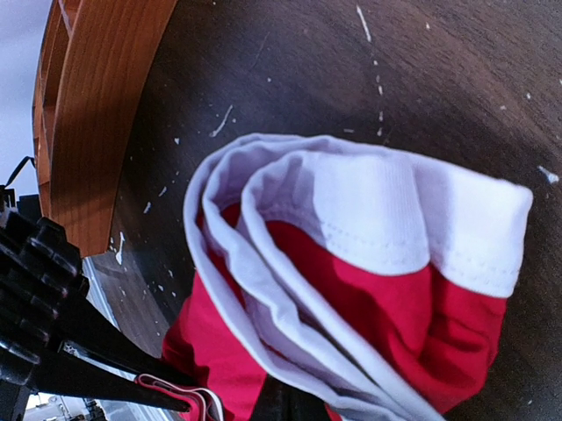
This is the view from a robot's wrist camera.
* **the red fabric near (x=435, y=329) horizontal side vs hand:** Right.
